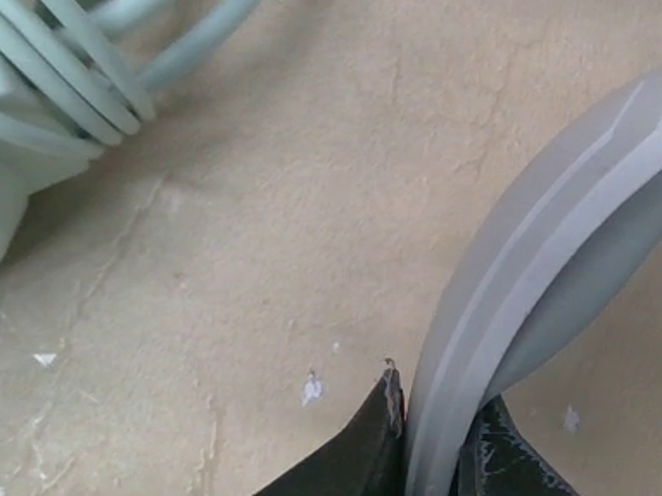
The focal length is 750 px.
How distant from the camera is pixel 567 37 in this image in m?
0.194

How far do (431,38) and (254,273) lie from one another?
76 mm

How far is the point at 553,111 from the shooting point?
195 millimetres

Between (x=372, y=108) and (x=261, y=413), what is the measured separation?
0.084 metres

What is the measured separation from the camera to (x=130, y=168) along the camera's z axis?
0.640 ft

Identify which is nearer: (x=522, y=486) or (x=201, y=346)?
(x=522, y=486)

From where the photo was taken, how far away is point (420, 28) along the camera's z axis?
0.636 feet

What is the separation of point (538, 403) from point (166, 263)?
104mm

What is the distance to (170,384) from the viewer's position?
7.75 inches

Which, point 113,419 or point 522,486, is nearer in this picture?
point 522,486

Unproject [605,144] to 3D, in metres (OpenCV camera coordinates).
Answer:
(0.039, -0.015, 0.100)

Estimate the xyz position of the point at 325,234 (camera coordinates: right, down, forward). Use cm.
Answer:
(0.0, -0.4, 19.6)

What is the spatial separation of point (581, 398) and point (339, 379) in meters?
0.067

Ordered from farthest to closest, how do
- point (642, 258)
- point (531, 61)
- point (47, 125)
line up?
point (531, 61) > point (47, 125) > point (642, 258)

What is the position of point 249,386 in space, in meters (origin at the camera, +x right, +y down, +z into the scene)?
(-0.020, 0.035, 0.197)

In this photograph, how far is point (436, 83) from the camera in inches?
7.66

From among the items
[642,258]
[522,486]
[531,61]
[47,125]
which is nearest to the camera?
[522,486]

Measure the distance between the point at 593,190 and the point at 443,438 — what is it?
40 mm

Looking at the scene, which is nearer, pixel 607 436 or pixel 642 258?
pixel 642 258

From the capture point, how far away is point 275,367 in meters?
0.197

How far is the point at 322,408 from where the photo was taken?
197 millimetres

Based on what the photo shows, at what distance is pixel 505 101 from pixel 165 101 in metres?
0.086

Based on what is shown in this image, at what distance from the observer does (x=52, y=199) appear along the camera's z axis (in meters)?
0.195
